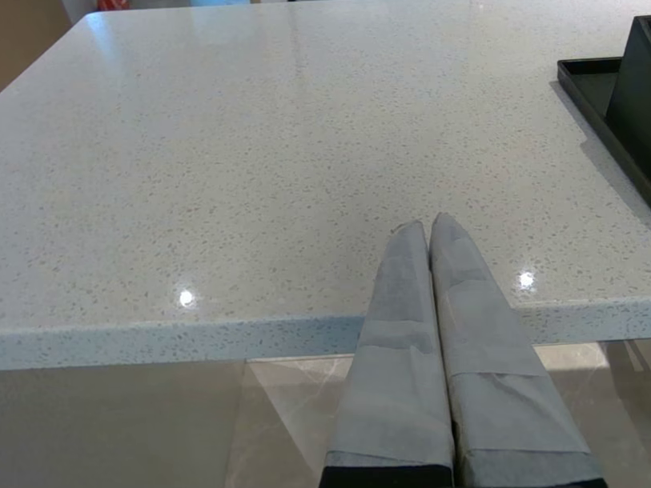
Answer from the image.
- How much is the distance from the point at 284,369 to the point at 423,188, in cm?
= 103.9
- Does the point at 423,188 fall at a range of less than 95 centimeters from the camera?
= yes
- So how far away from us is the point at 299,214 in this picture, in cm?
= 39.5
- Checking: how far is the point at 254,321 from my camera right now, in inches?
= 12.6
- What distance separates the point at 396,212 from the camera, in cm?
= 38.4
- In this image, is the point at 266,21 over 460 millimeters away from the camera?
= yes
